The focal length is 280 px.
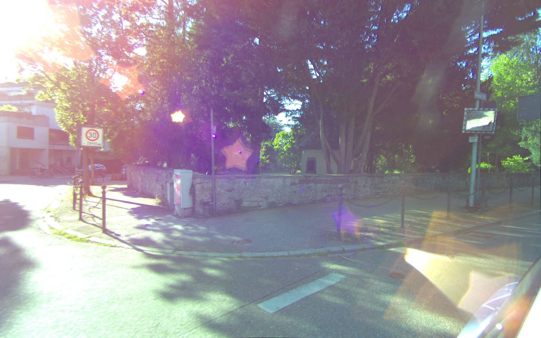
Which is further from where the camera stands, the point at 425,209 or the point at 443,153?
the point at 443,153

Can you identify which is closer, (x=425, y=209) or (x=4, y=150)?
(x=425, y=209)

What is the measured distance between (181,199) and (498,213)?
29.9ft

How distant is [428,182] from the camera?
12.7 metres

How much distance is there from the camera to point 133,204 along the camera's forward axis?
10.1 meters

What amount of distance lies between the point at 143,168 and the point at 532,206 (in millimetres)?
15895

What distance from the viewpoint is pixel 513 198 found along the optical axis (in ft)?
37.2

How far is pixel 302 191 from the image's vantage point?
918cm

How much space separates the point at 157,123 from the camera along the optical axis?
14.3 meters

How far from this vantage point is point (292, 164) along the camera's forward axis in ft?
178

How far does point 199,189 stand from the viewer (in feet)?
24.3

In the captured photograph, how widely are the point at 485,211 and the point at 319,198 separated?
4920 mm

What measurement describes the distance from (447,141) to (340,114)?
9.23m

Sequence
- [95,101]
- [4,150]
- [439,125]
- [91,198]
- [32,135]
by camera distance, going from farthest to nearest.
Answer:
[32,135] → [4,150] → [439,125] → [91,198] → [95,101]

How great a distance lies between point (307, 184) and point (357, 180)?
2.35 m

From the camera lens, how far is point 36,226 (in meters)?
6.93

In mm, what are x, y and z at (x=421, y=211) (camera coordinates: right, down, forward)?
(4486, 1287, 8109)

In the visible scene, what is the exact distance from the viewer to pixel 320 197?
959 centimetres

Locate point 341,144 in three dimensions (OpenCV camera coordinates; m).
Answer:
(3.00, -0.84, 11.24)

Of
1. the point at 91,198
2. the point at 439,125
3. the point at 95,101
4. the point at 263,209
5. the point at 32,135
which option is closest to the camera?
the point at 263,209

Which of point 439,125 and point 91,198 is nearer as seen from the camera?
point 91,198

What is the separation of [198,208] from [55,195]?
12113mm

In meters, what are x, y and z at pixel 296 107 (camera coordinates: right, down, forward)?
(1.47, -2.79, 13.87)
